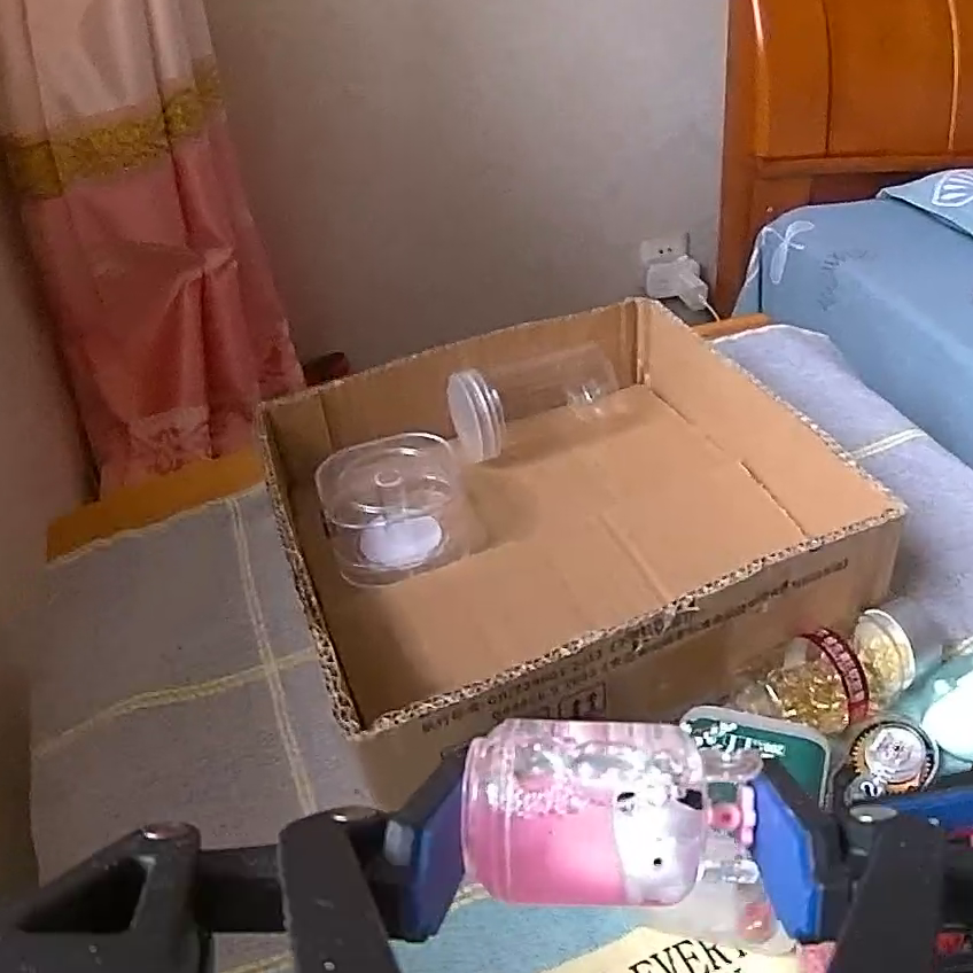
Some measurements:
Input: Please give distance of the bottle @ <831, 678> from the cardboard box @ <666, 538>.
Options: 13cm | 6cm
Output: 13cm
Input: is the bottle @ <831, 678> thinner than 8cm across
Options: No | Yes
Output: Yes
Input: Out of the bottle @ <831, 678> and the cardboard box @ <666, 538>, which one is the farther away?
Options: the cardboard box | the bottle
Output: the cardboard box
